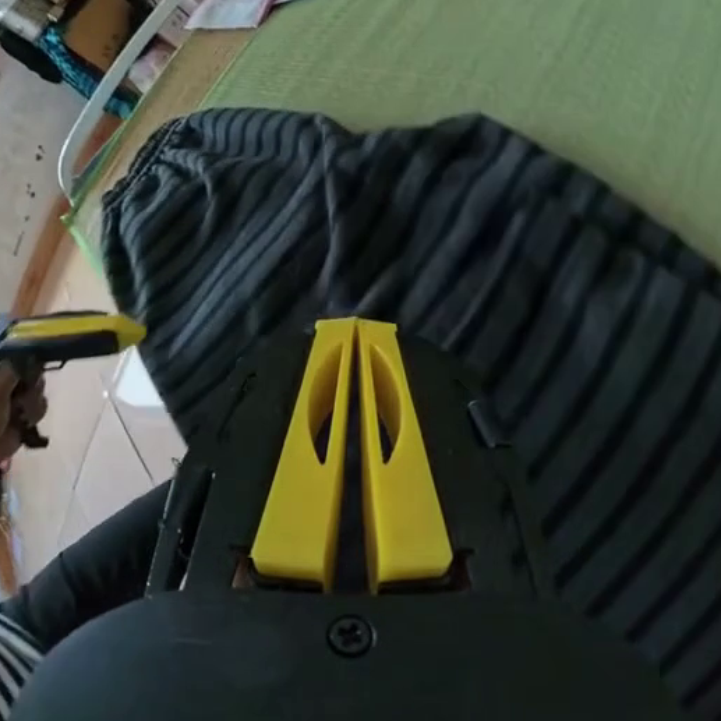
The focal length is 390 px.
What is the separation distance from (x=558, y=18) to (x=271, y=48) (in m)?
0.595

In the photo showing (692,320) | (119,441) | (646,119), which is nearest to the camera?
(692,320)

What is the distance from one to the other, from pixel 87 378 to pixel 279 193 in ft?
8.889

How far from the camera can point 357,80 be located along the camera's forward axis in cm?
53.5

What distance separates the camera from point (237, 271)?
49.8 centimetres

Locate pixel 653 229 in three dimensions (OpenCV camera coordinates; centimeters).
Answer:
(24.8, -10.6, 26.6)

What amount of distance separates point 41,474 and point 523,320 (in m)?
3.906

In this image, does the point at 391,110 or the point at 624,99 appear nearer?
the point at 624,99

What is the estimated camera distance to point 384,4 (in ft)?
1.778

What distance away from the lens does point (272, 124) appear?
0.501m

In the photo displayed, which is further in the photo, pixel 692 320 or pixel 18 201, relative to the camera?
pixel 18 201

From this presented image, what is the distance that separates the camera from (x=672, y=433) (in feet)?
0.784

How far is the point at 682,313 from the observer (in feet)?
0.773

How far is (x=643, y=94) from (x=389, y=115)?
339 mm

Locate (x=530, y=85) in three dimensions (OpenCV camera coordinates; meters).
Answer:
(0.216, -0.340, 0.393)

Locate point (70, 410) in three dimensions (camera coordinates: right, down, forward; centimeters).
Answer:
(-220.1, 41.1, 251.9)

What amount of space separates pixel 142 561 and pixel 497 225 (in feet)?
2.028

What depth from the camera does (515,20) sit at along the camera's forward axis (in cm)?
41.3

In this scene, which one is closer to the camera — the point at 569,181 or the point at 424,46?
the point at 569,181

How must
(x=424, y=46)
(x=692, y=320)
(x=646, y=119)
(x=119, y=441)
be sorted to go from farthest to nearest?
(x=119, y=441)
(x=424, y=46)
(x=646, y=119)
(x=692, y=320)

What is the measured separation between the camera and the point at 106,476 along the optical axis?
2120mm

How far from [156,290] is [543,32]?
2.257 ft

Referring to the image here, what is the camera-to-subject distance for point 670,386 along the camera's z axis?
24.2cm
